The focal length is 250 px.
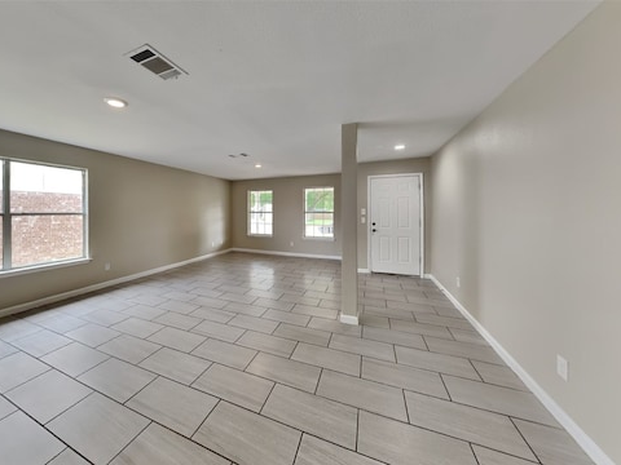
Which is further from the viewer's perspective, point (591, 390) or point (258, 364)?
point (258, 364)

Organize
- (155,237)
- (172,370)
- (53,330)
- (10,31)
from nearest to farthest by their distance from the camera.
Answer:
(10,31) → (172,370) → (53,330) → (155,237)

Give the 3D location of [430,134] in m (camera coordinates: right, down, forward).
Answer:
(1.53, -1.33, 3.70)

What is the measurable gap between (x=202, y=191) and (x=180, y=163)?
1.46 m

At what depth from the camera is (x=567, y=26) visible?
167 centimetres

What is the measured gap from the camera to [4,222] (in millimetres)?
2563

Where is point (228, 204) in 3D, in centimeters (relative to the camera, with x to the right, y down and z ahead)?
(-270, -87, 746)

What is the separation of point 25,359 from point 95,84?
243 centimetres

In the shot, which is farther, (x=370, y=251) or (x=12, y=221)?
(x=370, y=251)

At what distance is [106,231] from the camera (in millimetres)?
3798

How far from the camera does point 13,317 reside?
252cm

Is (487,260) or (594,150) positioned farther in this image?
(487,260)

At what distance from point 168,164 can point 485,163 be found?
5.33 m

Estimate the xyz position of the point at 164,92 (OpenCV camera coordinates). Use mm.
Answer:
(-1298, -1223, 1992)

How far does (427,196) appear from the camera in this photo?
5.10 metres

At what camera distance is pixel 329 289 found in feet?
13.8

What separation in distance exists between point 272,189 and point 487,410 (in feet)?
20.7

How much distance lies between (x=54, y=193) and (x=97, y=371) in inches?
120

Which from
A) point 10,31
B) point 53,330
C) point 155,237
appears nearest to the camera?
point 10,31

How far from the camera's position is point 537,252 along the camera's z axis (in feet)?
6.66

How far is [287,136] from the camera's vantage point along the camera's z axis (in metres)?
3.43

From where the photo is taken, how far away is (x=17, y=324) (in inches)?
92.4

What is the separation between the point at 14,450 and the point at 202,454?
1024 mm
